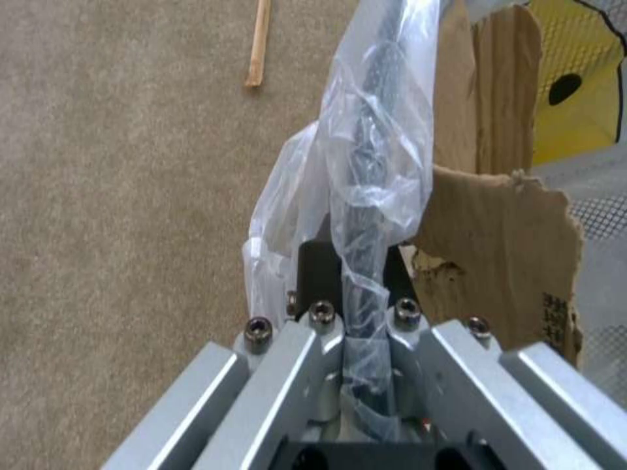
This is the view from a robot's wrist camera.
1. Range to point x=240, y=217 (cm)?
Around 40.6 centimeters.
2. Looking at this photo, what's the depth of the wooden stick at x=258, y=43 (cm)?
Close to 48.3 centimeters.
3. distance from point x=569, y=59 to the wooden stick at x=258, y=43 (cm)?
It's about 41.9 centimeters.
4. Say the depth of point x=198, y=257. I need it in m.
Around 0.382 meters.
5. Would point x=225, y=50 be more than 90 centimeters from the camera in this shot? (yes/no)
no
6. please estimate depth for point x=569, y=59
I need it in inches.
That's 6.2 inches.
